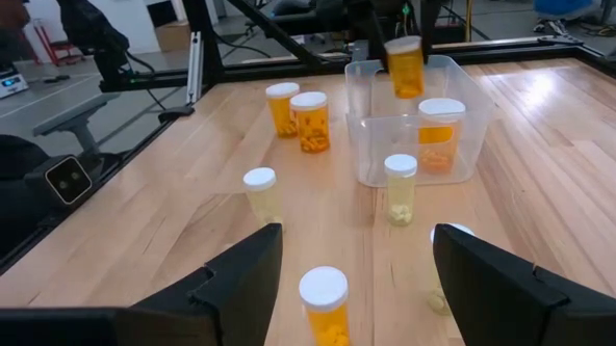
The gripper-frame move from the fingertips to the white cap located at column 323, row 286 is 0.015 m left, 0.056 m down and 0.045 m forward.
Relative to my fingers, the bottle located at column 401, row 164 is on my right.
The fingertips would draw even with the bottle located at column 401, row 164 after a forward move of 0.163 m.
